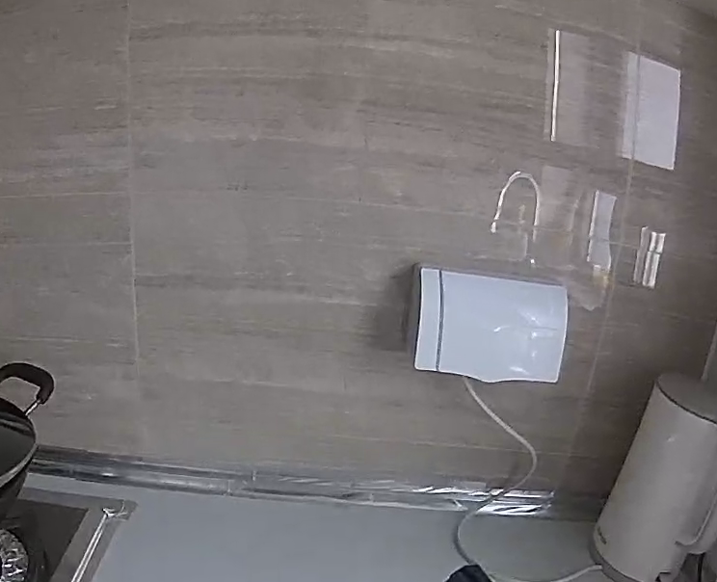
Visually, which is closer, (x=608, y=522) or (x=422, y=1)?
(x=422, y=1)

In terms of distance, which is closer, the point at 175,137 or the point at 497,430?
the point at 175,137

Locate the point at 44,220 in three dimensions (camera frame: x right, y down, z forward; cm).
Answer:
(-36.4, -9.8, 63.4)

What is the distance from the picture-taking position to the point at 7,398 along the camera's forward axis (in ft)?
1.981

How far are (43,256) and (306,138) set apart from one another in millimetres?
343

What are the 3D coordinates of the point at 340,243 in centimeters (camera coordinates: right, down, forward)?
(-1.9, -5.4, 67.7)

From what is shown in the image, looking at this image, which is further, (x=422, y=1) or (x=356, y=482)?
(x=356, y=482)

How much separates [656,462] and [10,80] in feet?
2.906

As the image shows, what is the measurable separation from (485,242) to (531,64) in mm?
221

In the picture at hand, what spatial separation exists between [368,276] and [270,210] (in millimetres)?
134

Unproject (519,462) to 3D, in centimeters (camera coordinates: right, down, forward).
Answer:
(23.1, 22.1, 77.7)

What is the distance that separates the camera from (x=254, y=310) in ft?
2.265

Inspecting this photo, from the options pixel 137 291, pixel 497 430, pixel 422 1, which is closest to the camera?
pixel 422 1

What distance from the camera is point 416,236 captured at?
68.2 centimetres

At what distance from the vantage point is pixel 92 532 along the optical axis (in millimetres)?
604

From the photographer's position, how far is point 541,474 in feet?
2.579

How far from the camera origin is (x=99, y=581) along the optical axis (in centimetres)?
53.9

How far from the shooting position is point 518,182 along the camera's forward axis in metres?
0.675

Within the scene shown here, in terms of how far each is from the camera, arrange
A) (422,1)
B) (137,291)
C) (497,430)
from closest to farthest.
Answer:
(422,1) → (137,291) → (497,430)

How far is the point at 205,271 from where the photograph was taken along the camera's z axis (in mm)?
672

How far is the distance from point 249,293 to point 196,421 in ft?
0.611

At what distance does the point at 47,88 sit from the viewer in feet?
1.946

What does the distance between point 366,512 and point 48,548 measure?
1.344 feet
